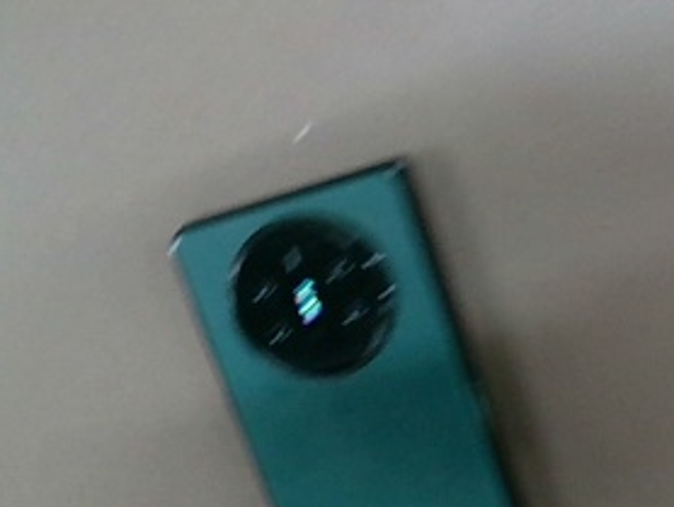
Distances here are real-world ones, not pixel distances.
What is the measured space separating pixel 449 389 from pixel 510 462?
0.108 ft

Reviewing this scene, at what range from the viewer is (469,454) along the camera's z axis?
264mm

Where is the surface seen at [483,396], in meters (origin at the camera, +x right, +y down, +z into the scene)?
(0.042, 0.040, 0.267)

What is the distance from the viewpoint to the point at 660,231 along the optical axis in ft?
0.801

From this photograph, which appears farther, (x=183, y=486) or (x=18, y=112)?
(x=183, y=486)

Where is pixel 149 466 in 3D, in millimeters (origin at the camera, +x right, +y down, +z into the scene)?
(-58, 66, 304)

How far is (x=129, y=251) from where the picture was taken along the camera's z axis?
0.286 meters

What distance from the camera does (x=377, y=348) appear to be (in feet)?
0.858

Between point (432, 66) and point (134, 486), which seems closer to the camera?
point (432, 66)

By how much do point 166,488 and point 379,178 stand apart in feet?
0.410

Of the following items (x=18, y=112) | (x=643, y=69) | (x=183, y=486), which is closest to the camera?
(x=643, y=69)

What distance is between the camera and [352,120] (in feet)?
0.847

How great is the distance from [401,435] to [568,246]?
71mm

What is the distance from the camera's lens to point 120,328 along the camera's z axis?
0.293 m

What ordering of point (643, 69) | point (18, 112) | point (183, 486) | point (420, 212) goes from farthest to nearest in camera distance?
point (183, 486), point (18, 112), point (420, 212), point (643, 69)

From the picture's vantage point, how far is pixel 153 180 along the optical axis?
10.93 inches

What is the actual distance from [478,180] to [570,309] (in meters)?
0.044

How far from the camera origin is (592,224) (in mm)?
248

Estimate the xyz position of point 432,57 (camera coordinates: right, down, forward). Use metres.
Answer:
(0.026, -0.053, 0.248)

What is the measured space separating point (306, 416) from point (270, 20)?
11.1 cm

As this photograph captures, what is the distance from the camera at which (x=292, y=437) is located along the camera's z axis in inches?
10.87

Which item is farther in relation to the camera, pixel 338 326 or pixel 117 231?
pixel 117 231

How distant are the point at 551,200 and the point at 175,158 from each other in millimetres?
107
